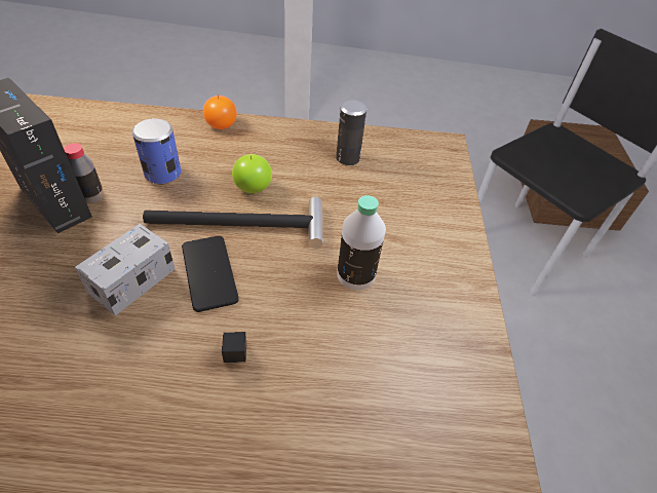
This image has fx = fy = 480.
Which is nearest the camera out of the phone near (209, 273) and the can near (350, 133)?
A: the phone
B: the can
A: the phone
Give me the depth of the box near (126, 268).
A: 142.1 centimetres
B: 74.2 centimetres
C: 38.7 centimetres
B: 74.2 centimetres
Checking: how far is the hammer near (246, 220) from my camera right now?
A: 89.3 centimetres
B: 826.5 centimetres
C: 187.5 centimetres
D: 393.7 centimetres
A: 89.3 centimetres
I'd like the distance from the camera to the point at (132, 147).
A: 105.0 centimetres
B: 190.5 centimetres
A: 105.0 centimetres
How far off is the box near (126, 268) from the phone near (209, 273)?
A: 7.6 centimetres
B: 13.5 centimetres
B: 13.5 centimetres
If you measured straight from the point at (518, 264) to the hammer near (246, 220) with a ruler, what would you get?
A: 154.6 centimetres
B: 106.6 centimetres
A: 154.6 centimetres
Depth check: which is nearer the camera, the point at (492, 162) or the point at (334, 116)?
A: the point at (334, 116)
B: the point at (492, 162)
B: the point at (492, 162)
